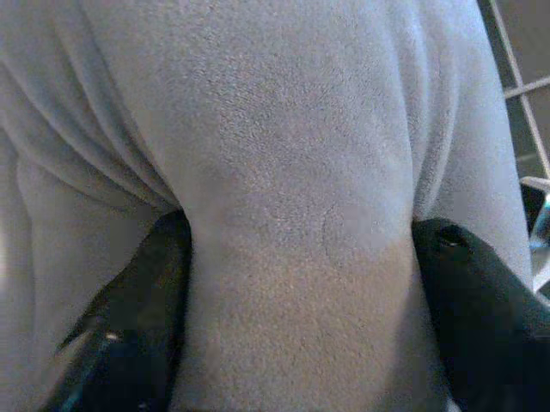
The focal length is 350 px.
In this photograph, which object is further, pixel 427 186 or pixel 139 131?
pixel 427 186

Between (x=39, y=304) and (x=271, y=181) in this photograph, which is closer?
(x=271, y=181)

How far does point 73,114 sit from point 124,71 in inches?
1.07

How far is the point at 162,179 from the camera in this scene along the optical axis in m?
0.083

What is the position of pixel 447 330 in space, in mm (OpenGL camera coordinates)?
(33, -24, -69)

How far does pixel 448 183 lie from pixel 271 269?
0.074 metres

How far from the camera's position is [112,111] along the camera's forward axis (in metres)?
0.076

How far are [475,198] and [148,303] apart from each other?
0.318 ft

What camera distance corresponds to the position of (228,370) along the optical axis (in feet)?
0.202

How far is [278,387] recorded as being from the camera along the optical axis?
0.199 ft

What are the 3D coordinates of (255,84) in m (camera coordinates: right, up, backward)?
(-0.004, 0.023, -0.064)

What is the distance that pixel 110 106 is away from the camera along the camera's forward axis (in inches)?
2.98

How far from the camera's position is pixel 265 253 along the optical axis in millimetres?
65

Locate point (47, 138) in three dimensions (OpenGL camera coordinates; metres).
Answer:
(-0.063, 0.019, -0.097)

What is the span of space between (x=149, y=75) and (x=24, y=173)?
0.208 feet

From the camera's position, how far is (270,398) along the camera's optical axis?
60mm

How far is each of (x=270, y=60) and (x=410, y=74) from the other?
4.4 centimetres

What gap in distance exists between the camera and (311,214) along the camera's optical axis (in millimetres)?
68

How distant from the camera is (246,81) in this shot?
0.064 m

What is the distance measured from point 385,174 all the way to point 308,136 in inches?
0.78

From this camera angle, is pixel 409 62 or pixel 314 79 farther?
pixel 409 62
